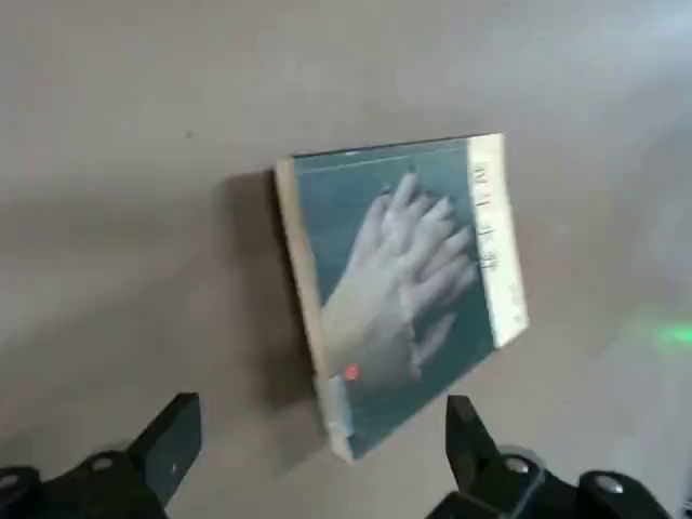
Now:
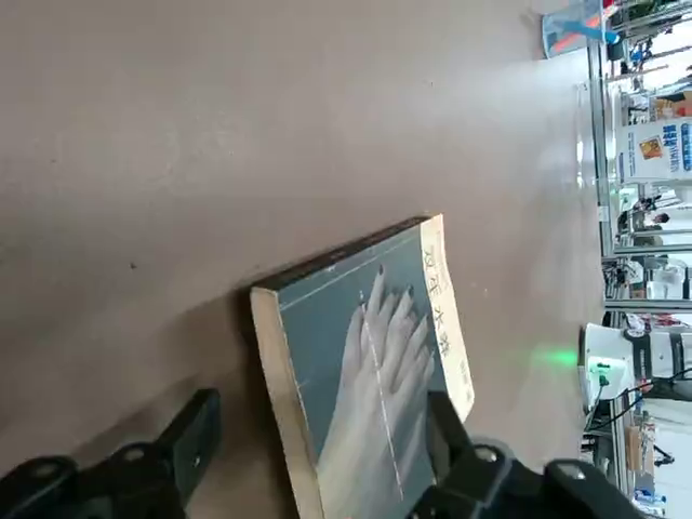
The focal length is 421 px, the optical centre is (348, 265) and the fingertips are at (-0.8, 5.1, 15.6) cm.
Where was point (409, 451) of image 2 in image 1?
[431, 342]
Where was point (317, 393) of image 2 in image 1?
[328, 250]
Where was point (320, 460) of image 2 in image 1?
[326, 305]
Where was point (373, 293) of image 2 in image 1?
[401, 187]
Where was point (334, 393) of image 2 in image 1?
[345, 256]
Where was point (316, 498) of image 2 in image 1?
[321, 335]
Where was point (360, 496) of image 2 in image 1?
[369, 353]
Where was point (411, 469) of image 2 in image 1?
[433, 357]
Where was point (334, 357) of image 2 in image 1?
[349, 228]
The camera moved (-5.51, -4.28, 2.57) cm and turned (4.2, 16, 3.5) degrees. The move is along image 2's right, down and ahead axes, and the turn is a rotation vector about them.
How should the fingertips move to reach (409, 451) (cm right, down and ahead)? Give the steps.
Same point in image 1: (431, 342)
Lens distortion: small
Corrected for the turn = (431, 342) rotated by (-4.2, -16, -3.5) degrees = (318, 371)
Parallax in x = 318 - 409 = -91 px
Pixels from centre = 318 - 348 = -30 px
Depth = (focal length · move right - pixels from centre · move ahead) / parallax = (421 · (-5.51) - (-30) · 2.57) / (-91) = (-2319.71 - (-77.1)) / (-91) = -2242.61 / (-91) = 24.6 cm
Right of the camera = (x - centre x) · depth / focal length = (409 - 348) · 24.6 / 421 = 3.6 cm
Down from the camera = (y - centre y) · depth / focal length = (451 - 265) · 24.6 / 421 = 10.9 cm
From the fingertips = (right, down, depth) - fingertips = (3.6, 10.9, 24.6) - (-0.8, 5.1, 15.6) = (4.4, 5.8, 9.0) cm
Is that point where the fingertips would close? no
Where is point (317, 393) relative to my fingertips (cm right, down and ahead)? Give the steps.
Same point in image 1: (328, 250)
Lens distortion: small
Corrected for the turn = (328, 250) rotated by (-4.2, -16, -3.5) degrees = (205, 286)
Parallax in x = 205 - 317 = -112 px
Pixels from centre = 205 - 348 = -143 px
Depth = (focal length · move right - pixels from centre · move ahead) / parallax = (421 · (-5.51) - (-143) · 2.57) / (-112) = (-2319.71 - (-367.51)) / (-112) = -1952.2 / (-112) = 17.4 cm
Right of the camera = (x - centre x) · depth / focal length = (317 - 348) · 17.4 / 421 = -1.3 cm
Down from the camera = (y - centre y) · depth / focal length = (393 - 265) · 17.4 / 421 = 5.3 cm
From the fingertips = (right, down, depth) - fingertips = (-1.3, 5.3, 17.4) - (-0.8, 5.1, 15.6) = (-0.5, 0.2, 1.8) cm
Is that point where the fingertips would close? no
